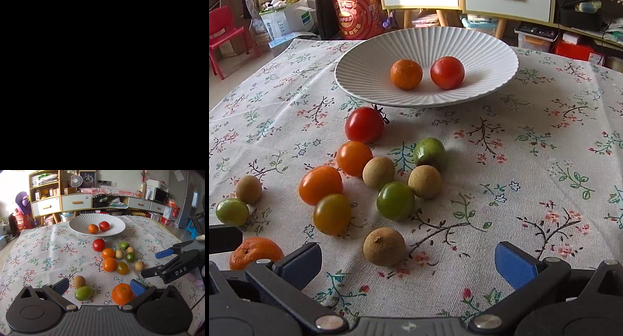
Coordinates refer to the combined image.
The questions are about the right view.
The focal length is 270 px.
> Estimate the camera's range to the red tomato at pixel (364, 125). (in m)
Depth: 0.238 meters.
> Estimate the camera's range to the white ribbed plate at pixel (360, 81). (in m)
Depth: 0.279 meters.
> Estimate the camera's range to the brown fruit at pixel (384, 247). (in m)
Depth: 0.157 meters.
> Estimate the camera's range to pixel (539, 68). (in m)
Depth: 0.322 meters.
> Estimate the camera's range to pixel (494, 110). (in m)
Depth: 0.270 meters.
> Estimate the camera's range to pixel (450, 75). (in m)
Depth: 0.273 meters.
